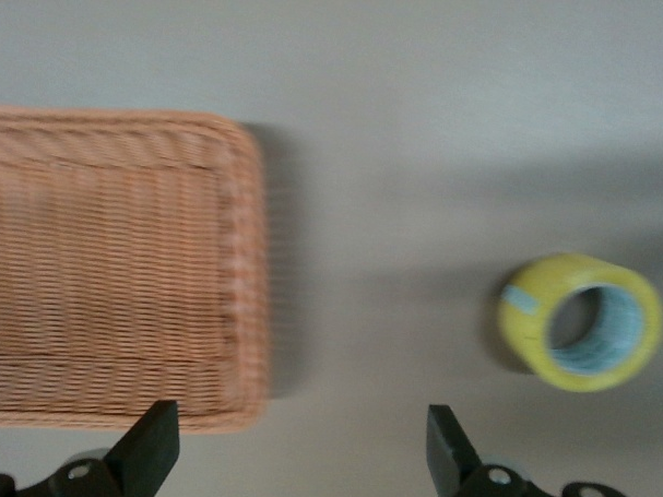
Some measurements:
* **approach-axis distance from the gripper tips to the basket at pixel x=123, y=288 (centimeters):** 20.3
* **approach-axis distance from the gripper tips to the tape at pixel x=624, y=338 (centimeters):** 18.5
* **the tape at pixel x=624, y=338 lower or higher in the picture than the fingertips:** higher
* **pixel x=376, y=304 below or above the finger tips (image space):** above
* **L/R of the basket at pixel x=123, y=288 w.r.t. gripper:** left
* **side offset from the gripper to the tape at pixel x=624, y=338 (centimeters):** right: 25.5
